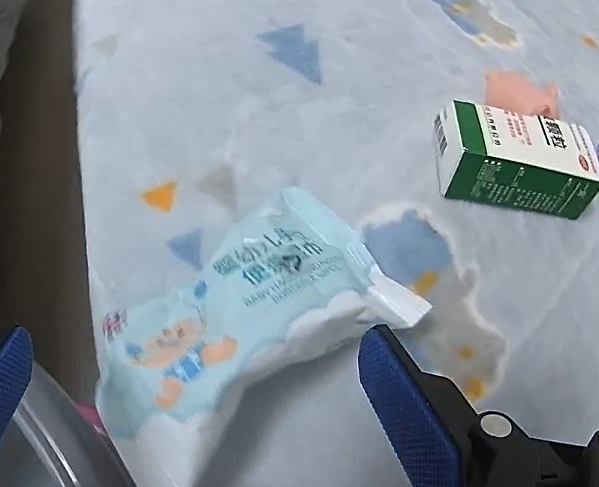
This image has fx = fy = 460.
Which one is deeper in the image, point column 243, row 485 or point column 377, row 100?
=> It's point column 377, row 100.
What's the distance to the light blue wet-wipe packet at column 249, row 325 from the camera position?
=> About 13 cm.
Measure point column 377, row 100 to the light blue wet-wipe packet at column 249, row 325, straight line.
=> Around 15 cm.
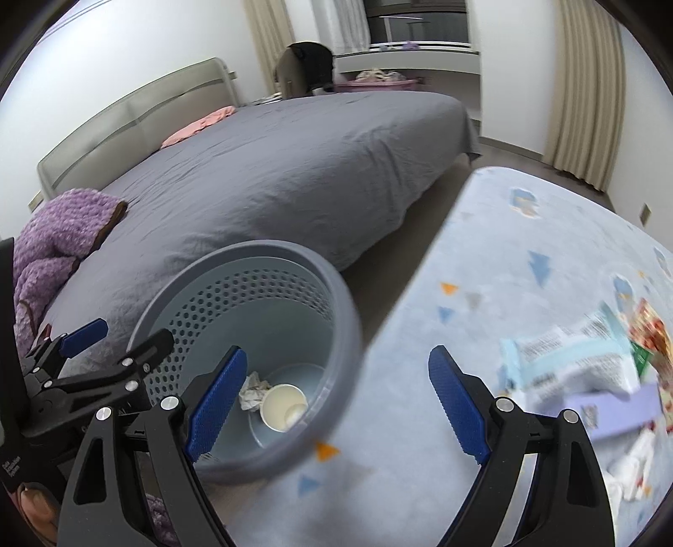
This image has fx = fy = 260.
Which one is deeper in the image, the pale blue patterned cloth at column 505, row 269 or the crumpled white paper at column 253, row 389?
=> It's the crumpled white paper.
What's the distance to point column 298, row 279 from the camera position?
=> About 30 cm.
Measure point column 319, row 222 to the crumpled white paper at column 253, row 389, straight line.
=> Around 33 cm.
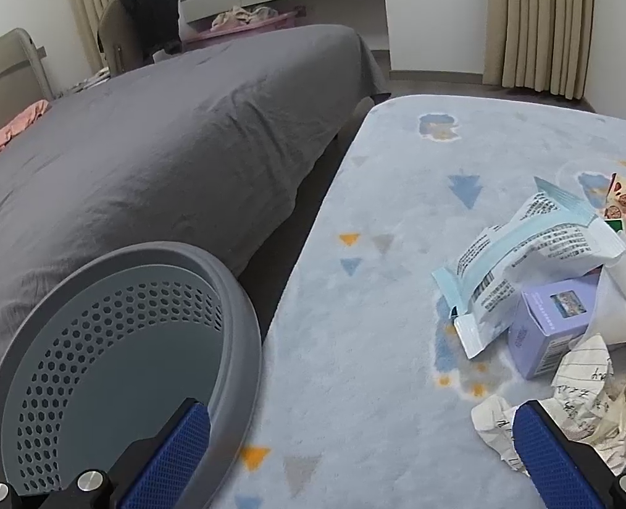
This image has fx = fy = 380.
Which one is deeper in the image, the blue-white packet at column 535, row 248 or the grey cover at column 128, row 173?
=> It's the grey cover.
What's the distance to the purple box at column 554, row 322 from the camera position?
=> About 16 cm.
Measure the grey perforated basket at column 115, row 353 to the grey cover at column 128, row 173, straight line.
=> Around 25 cm.
